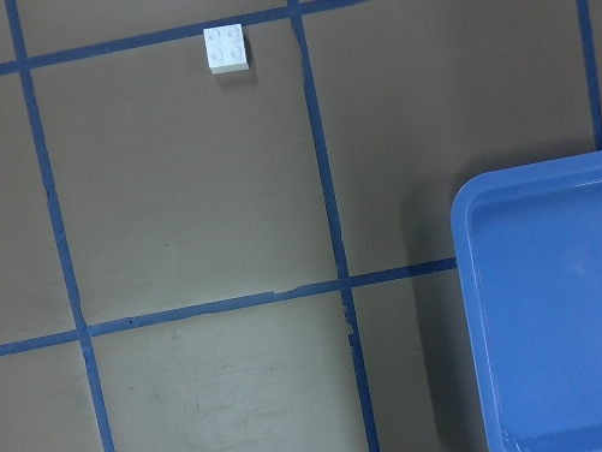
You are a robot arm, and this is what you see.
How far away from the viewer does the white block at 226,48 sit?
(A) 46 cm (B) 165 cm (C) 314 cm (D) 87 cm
(A) 46 cm
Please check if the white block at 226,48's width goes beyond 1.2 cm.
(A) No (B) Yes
(B) Yes
